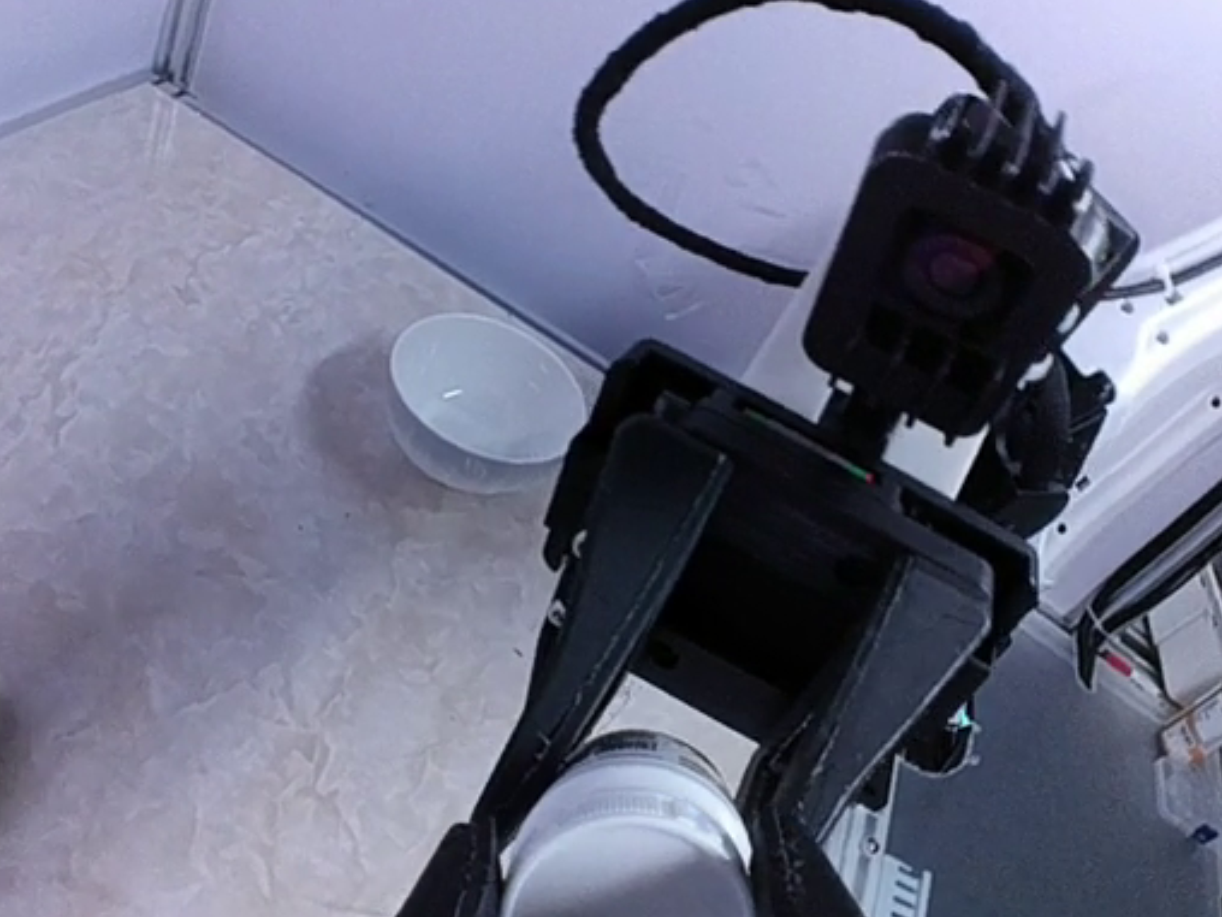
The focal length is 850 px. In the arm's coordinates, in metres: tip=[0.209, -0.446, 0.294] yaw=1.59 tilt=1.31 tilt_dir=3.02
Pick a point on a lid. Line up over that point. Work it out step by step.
Lid: pixel (629, 910)
Spot straight below the gripper: (624, 857)
Gap right in the image ≈ -0.004 m
Gap up in the image ≈ -0.010 m
Image right, in the arm's axes = (cos(yaw), sin(yaw)) = (cos(1.59), sin(1.59)) = (-0.019, 1.000)
Image up, in the arm's axes = (-sin(yaw), cos(yaw)) = (-1.000, -0.019)
Move = gap right · image right + gap up · image up = -0.004 · (-0.019, 1.000) + (-0.010) · (-1.000, -0.019) = (0.010, -0.004) m
Target = tip + move = (0.209, -0.446) + (0.010, -0.004) = (0.219, -0.450) m
Distance to move = √(0.010² + (-0.004)²) = 0.011 m
Lined up already (within 0.02 m)? 0.011 < 0.02, so yes
